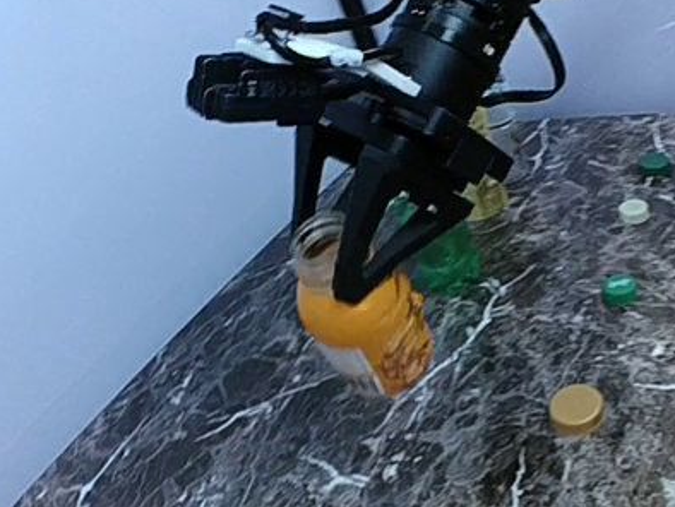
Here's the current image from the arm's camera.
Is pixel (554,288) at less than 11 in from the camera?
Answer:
no
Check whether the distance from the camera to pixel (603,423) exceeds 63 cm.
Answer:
no
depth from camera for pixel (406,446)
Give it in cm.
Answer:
about 42.8 cm
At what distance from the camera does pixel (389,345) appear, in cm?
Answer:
about 30.7 cm
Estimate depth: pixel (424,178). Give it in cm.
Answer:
about 25.5 cm
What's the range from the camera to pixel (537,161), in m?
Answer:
about 0.727 m
